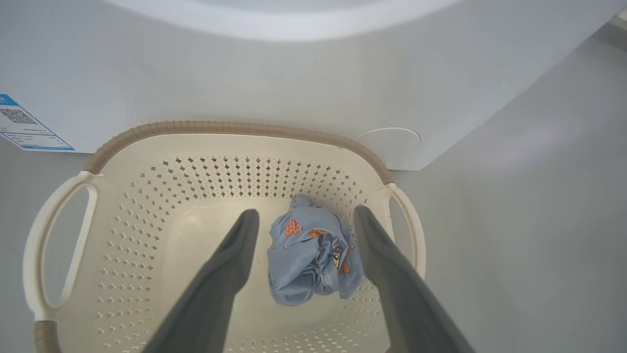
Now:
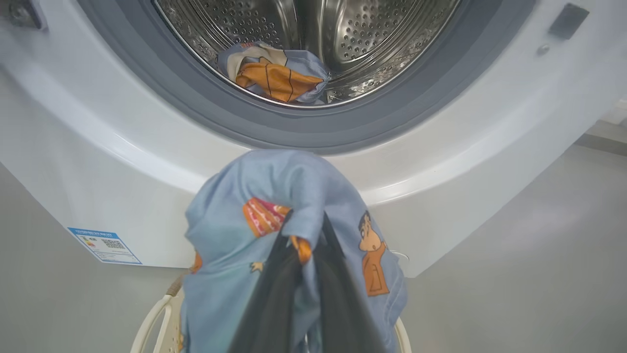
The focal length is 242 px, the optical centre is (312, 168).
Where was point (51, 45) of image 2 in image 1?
out of view
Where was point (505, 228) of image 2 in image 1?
[512, 128]
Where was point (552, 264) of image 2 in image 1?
[555, 168]
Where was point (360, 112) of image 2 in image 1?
out of view
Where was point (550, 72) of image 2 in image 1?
out of view
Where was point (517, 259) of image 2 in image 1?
[520, 160]
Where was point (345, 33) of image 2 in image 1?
out of view
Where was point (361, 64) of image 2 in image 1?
out of view
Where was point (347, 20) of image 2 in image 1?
out of view
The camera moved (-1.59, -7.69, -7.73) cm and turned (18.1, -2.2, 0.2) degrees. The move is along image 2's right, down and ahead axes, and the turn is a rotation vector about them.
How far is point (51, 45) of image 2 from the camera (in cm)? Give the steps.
In image 1: out of view, so can't triangulate
Depth by eye ≈ 14.7 cm
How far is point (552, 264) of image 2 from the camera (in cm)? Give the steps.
In image 1: (555, 168)
Lens distortion: too large to triangulate
Depth by eye ≈ 52.9 cm
